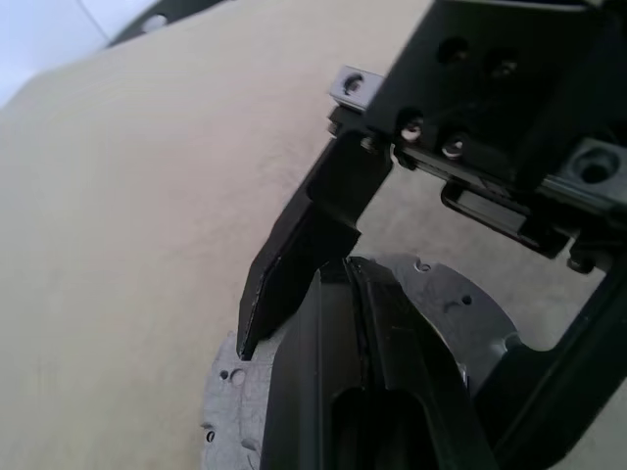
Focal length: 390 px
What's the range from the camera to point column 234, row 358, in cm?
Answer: 12.5 centimetres.
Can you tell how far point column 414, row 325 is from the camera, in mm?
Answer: 68 millimetres.
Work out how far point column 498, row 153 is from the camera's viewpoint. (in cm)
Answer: 7.4 centimetres.
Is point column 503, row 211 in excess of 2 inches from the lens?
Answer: Yes.
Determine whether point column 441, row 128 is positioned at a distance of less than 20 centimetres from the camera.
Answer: Yes.
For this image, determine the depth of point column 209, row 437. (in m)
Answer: 0.114 metres.
